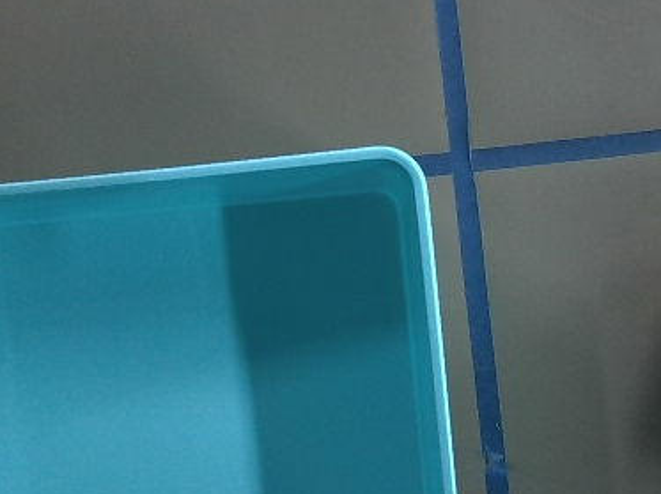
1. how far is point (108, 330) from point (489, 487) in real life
approx. 18.4 cm
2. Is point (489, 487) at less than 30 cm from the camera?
no
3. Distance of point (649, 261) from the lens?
approx. 35.7 cm
